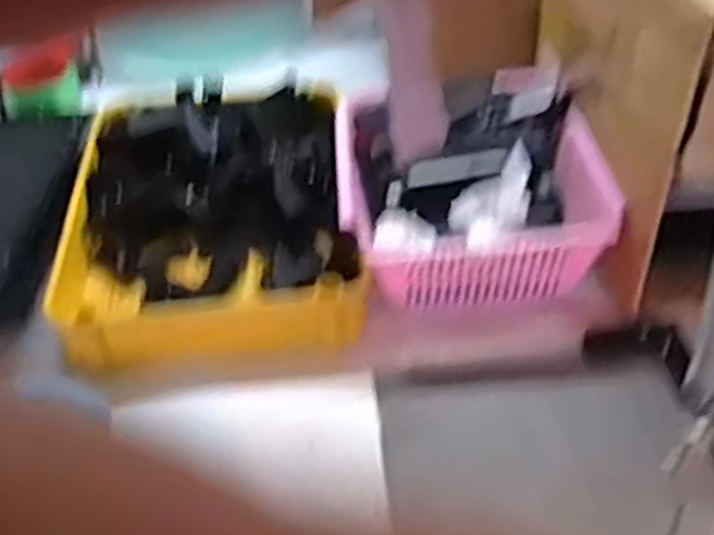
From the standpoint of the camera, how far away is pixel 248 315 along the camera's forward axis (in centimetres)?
68.3

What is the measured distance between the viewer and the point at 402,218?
73.8 centimetres

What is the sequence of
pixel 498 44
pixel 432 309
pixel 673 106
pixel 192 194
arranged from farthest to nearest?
1. pixel 498 44
2. pixel 192 194
3. pixel 432 309
4. pixel 673 106

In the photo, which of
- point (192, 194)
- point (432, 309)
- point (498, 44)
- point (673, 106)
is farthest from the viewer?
point (498, 44)

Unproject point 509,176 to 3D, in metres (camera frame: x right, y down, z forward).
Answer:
(0.127, -0.076, 0.740)

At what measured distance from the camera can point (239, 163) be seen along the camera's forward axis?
858 mm

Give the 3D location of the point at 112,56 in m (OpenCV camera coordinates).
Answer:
(-0.383, -0.327, 1.293)

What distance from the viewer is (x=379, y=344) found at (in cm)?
68.1

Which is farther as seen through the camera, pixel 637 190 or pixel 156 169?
pixel 156 169

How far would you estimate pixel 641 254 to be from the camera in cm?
67.3

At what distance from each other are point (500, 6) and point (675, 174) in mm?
379

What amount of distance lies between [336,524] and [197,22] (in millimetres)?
924

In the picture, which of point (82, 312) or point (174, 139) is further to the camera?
point (174, 139)

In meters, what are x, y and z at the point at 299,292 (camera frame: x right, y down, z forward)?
(-0.049, 0.021, 0.674)

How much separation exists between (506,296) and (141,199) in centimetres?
36.7

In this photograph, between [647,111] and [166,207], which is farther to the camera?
[166,207]

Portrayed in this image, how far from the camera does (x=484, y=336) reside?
2.269 ft

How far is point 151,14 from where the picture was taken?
1.280 m

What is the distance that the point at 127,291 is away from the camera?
2.488 feet

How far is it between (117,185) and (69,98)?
12.10 inches

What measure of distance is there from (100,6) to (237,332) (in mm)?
786

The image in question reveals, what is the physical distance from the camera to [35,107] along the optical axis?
104.1cm

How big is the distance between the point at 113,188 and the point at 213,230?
10.8cm
